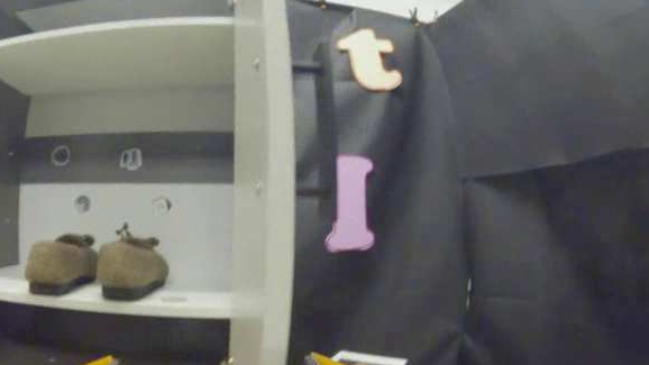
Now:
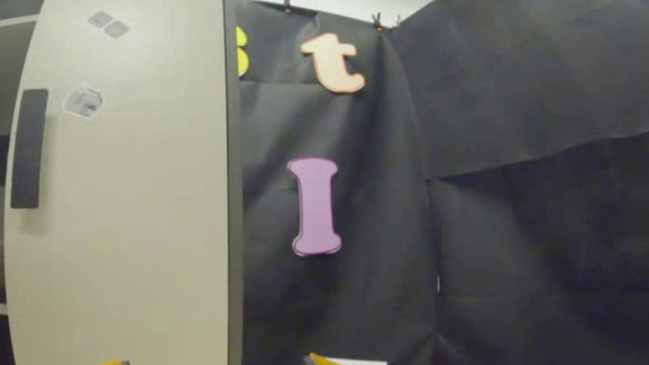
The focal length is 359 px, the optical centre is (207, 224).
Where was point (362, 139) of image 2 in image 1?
[398, 137]
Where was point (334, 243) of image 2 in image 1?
[366, 240]
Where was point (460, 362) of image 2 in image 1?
[484, 363]
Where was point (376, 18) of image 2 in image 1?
[413, 13]
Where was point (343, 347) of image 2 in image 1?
[370, 342]
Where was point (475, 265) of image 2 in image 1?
[504, 267]
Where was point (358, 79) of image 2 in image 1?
[395, 76]
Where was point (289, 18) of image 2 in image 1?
[325, 14]
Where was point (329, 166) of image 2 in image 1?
[364, 164]
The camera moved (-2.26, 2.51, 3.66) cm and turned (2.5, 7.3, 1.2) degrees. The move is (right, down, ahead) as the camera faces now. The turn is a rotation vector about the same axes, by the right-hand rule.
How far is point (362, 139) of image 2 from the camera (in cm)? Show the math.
In image 1: (398, 137)
Lens distortion: too large to triangulate
Depth by eye: about 100.4 cm
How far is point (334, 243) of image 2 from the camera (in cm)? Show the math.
In image 1: (366, 240)
Lens distortion: too large to triangulate
Depth by eye: about 96.9 cm
